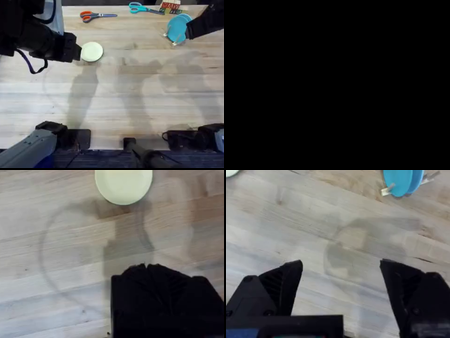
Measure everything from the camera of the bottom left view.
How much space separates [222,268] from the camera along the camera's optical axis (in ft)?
1.303

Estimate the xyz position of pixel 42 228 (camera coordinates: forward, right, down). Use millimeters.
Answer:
(359, -148, -54)

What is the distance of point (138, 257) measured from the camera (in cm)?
38.1

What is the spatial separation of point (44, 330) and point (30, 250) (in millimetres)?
194

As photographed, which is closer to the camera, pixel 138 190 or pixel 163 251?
pixel 138 190

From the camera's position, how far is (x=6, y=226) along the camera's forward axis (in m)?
0.354

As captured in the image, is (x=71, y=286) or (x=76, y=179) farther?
(x=71, y=286)

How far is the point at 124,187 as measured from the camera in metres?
0.351

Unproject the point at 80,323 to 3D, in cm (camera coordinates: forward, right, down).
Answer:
(40.3, -7.5, 16.7)

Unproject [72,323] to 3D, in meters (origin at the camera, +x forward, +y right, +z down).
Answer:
(0.402, -0.095, 0.166)

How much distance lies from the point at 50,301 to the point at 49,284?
4.2cm

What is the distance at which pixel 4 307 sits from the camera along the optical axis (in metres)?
0.385

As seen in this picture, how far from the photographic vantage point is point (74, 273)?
14.96 inches

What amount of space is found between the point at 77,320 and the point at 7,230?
0.257 meters

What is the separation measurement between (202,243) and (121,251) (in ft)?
0.592

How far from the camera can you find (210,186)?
0.362 m

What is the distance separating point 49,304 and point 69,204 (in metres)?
0.231

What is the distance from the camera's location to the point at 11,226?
35.5 cm

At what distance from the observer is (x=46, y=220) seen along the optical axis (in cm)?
35.6

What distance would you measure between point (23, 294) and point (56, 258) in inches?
4.48

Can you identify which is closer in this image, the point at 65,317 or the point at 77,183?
the point at 77,183
